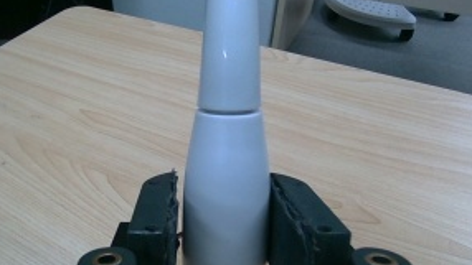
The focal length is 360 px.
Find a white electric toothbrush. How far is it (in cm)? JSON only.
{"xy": [226, 180], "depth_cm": 8.7}
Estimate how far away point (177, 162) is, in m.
0.276
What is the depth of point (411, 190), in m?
0.253
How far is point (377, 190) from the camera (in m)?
0.254
